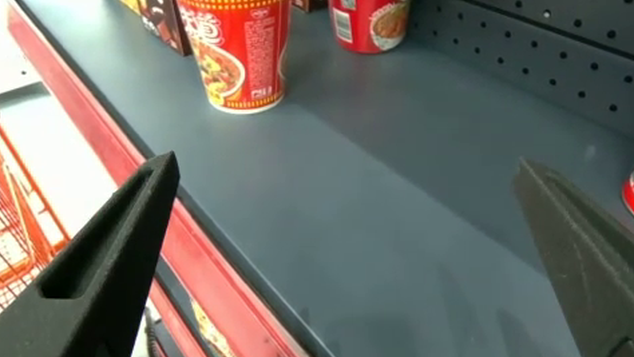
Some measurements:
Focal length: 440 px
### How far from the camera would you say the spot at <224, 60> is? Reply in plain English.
Estimated at 31.3 cm.

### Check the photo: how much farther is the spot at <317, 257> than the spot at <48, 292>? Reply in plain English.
Approximately 16.9 cm.

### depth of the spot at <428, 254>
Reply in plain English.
The spot at <428, 254> sits about 24.5 cm away.

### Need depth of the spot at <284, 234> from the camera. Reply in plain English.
Estimated at 25.9 cm.

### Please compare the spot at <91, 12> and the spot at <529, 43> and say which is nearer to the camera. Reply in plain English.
The spot at <529, 43> sits closer.

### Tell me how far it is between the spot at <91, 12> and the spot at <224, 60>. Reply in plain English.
I get 26.5 cm.

